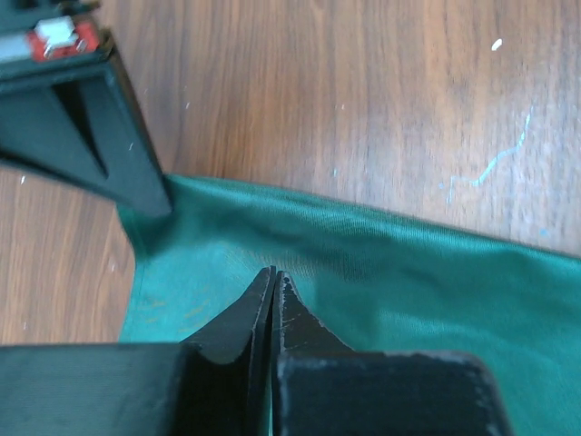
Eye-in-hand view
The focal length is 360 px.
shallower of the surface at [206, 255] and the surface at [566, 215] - the surface at [566, 215]
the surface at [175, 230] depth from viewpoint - 20.5 cm
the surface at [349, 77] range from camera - 19.1 cm
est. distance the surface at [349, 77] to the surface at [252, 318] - 14.8 cm
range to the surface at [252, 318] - 9.2 cm
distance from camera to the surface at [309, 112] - 19.7 cm
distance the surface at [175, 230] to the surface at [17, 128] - 8.9 cm
